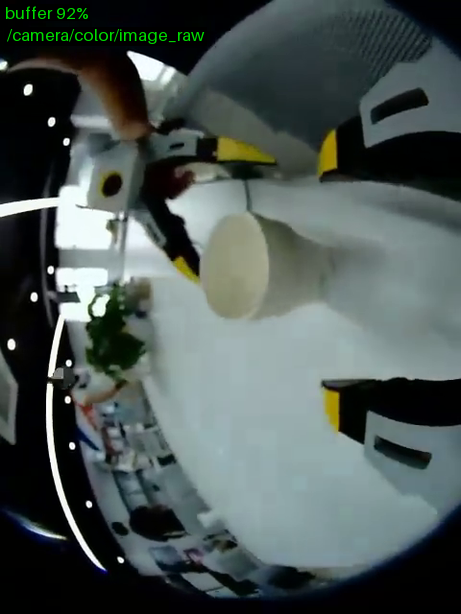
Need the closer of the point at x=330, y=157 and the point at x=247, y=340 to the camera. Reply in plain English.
Weighing the point at x=330, y=157 against the point at x=247, y=340 for camera distance, the nearer is the point at x=330, y=157.

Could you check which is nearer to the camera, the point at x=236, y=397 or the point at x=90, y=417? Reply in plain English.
In the comparison between the point at x=236, y=397 and the point at x=90, y=417, the closer to the camera is the point at x=236, y=397.

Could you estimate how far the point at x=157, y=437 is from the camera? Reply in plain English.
From the viewpoint of this photo, the point at x=157, y=437 is 87 inches away.

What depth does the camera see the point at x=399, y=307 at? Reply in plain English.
The distance between the lens and the point at x=399, y=307 is 5 inches.

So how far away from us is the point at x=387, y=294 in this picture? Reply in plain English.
From the viewpoint of this photo, the point at x=387, y=294 is 6 inches away.

